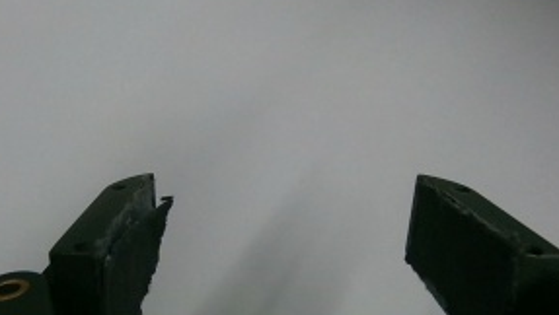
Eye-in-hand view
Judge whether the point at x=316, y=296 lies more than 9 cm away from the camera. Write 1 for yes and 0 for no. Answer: 1
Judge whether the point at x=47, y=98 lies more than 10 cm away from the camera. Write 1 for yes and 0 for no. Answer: 1
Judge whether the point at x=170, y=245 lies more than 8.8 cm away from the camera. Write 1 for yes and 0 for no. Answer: 1
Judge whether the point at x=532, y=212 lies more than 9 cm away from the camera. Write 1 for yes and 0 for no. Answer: 1
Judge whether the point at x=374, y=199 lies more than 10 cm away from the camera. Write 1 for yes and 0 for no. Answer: 1
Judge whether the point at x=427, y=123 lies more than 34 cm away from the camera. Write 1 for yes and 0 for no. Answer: 0
